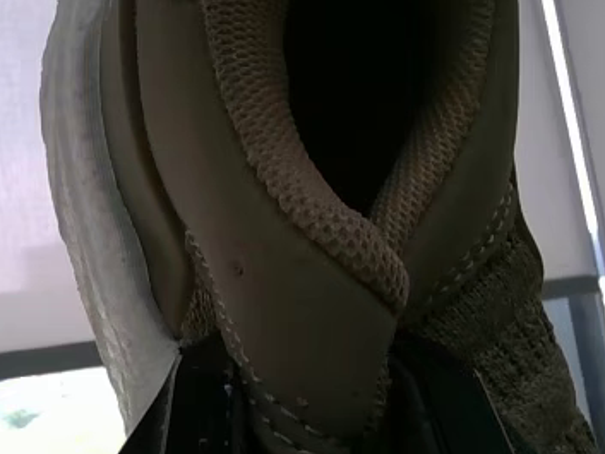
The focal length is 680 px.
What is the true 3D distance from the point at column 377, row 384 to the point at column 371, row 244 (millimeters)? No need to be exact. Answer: 17 mm
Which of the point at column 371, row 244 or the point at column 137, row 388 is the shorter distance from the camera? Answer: the point at column 371, row 244
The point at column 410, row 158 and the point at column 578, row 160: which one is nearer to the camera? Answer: the point at column 410, row 158
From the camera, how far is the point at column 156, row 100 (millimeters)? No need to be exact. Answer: 72 mm
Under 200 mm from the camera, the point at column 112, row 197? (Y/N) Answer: Y
